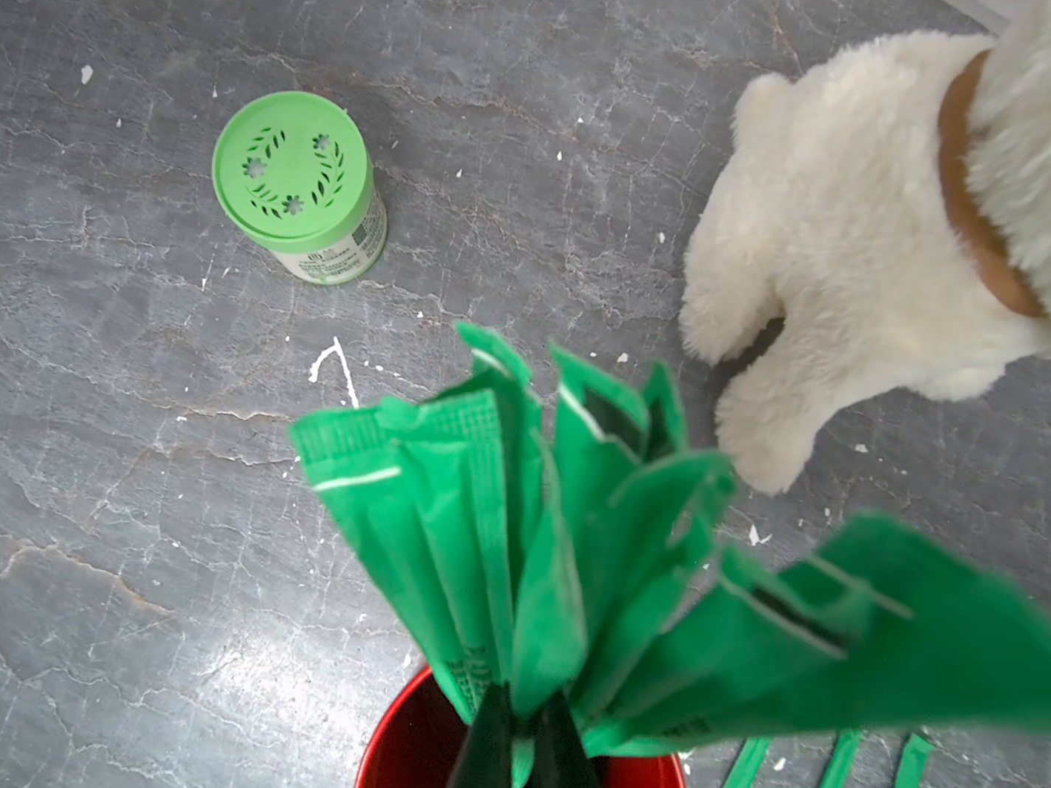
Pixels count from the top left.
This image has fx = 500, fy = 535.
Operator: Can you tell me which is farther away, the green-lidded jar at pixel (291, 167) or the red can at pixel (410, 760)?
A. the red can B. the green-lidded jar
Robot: B.
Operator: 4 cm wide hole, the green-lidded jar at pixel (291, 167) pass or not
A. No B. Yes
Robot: A.
